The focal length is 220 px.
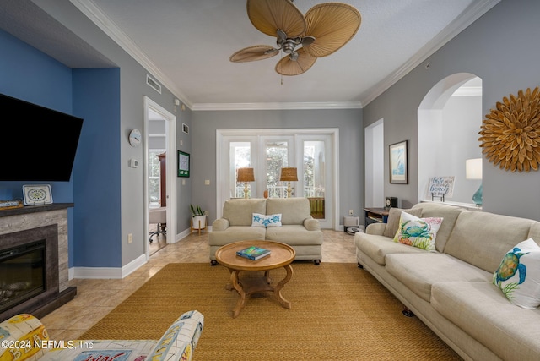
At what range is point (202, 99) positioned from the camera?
462 centimetres

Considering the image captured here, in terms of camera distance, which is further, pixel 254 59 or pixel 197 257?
pixel 197 257

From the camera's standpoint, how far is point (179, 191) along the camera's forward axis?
4.30m

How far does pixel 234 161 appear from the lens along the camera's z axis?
5.17m

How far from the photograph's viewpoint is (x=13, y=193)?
79.6 inches

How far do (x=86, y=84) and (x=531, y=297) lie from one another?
430 cm

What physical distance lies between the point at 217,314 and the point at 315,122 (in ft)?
13.7

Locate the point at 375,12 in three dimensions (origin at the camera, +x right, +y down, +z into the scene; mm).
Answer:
(1073, -1702, 2201)

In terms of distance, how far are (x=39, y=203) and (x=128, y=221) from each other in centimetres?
85

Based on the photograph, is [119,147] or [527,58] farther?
[119,147]

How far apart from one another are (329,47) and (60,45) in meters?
2.60

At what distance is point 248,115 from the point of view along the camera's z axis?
16.1 feet

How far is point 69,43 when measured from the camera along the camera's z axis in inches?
83.0

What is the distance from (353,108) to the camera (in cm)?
490

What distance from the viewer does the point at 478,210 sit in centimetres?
229

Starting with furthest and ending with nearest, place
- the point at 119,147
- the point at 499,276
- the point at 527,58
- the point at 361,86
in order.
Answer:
the point at 361,86 > the point at 119,147 > the point at 527,58 > the point at 499,276

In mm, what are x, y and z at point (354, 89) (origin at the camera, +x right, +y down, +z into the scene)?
(1620, -1741, 4148)

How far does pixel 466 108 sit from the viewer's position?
12.2 ft

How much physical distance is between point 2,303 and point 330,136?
5240mm

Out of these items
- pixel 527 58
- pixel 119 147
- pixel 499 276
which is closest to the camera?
pixel 499 276

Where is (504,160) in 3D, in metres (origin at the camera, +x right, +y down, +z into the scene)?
(2.11, -0.18, 1.95)

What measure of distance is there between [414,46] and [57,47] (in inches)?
160

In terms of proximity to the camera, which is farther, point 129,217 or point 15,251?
point 129,217
